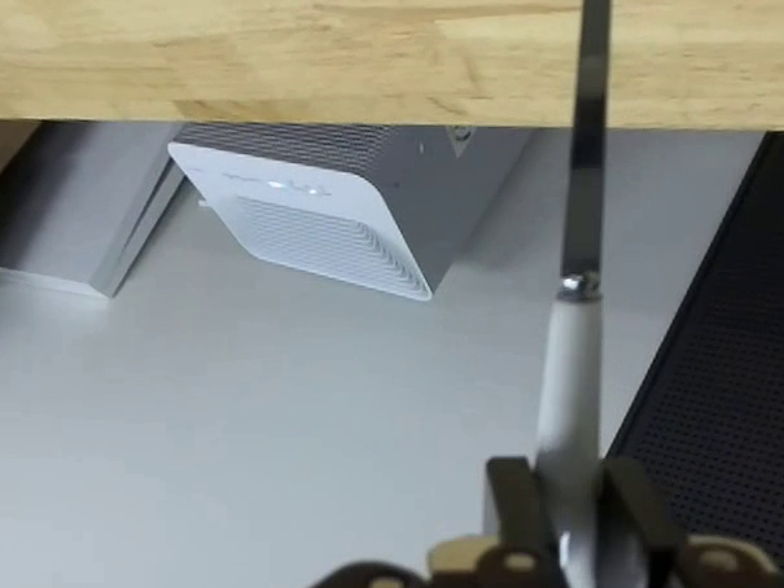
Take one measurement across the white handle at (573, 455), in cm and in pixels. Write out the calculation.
Physical span ≈ 1.0 cm
Edges: (535, 455), (599, 456)
Span in the image = √((599 − 535)² + (456 − 455)²) = 64 px
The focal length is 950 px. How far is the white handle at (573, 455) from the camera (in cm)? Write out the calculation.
Depth = focal length × physical span ÷ span in the image = 950 × 1.0 ÷ 64 = 14.8 cm
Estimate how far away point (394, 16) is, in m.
0.49
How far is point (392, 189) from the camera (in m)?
1.07
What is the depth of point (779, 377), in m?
0.96
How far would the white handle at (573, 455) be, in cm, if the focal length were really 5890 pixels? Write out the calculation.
Depth = focal length × physical span ÷ span in the image = 5890 × 1.0 ÷ 64 = 92.0 cm
